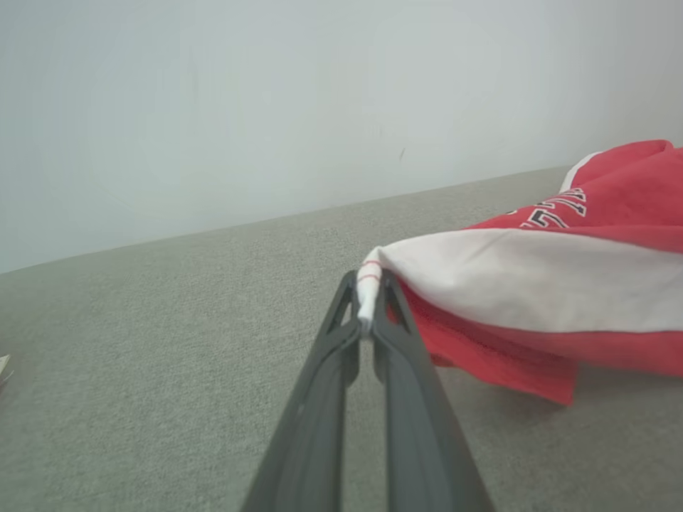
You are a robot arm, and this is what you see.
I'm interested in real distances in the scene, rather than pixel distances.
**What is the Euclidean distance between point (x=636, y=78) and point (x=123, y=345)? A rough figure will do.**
Roughly 84 cm.

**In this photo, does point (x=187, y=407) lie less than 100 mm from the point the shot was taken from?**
no

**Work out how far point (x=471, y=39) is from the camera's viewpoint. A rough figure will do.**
Roughly 51 cm from the viewpoint.

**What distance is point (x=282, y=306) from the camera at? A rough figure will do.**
I'd say 25 cm.

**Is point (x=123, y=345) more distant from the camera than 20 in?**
no

